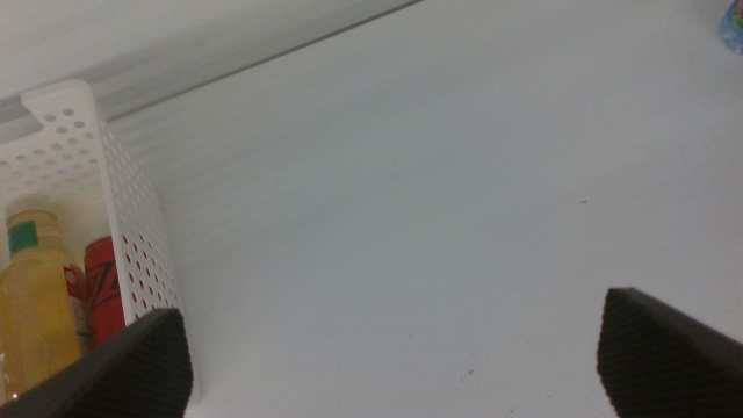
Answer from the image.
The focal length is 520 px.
| jaw tip to the yellow juice bottle distance | 38.3 centimetres |
| forward distance from the gripper tips along the gripper's pointing direction to the red can | 27.0 centimetres |
| the red can lateral side relative to the gripper | left |
